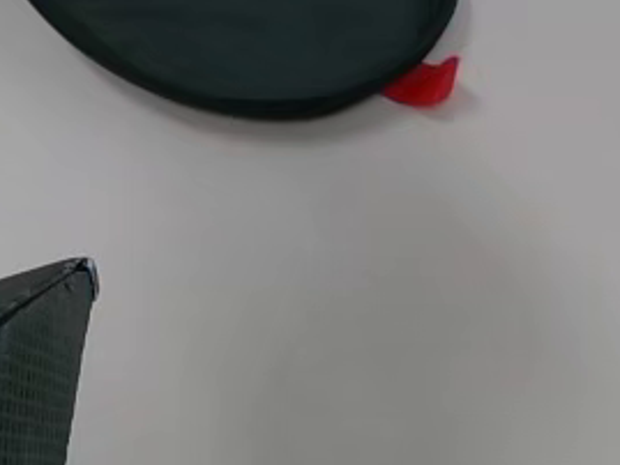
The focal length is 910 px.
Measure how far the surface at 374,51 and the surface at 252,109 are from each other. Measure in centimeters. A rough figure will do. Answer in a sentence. From the surface at 374,51 to the surface at 252,109 it is 5 centimetres.
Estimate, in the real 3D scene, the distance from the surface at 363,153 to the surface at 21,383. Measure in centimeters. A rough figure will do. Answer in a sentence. The surface at 21,383 lies at a distance from the surface at 363,153 of about 23 centimetres.
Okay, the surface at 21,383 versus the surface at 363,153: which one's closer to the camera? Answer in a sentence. From the camera's viewpoint, the closer of the surface at 21,383 and the surface at 363,153 is the surface at 21,383.
